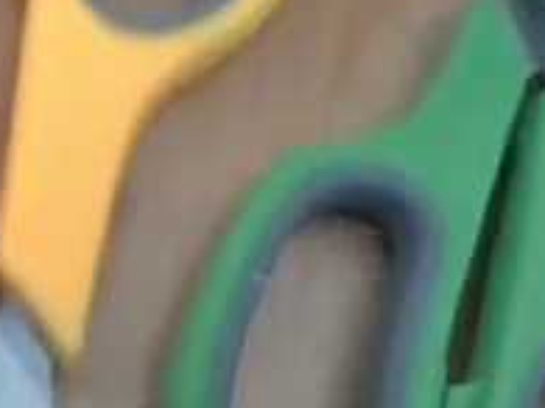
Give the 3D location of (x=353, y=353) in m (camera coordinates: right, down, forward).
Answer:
(0.009, 0.018, 0.110)

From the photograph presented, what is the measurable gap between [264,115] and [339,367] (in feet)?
0.107

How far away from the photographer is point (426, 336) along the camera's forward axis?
0.107 metres

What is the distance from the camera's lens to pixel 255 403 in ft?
0.340

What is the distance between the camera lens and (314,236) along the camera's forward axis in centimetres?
11.3

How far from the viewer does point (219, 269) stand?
0.104 metres

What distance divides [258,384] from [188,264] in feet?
0.053

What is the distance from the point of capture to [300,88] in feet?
0.391

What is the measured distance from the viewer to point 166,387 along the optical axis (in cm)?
9.9

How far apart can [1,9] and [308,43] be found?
4.0 centimetres

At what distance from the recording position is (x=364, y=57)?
124mm

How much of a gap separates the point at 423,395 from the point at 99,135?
4.7cm

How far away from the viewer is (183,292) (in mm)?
105

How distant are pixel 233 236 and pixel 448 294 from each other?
0.026 m

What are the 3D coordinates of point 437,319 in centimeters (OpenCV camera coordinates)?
(1.8, 1.4, 10.9)

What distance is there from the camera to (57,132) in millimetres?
101

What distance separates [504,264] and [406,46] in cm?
3.2

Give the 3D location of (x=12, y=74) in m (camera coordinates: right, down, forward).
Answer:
(-0.031, -0.016, 0.107)
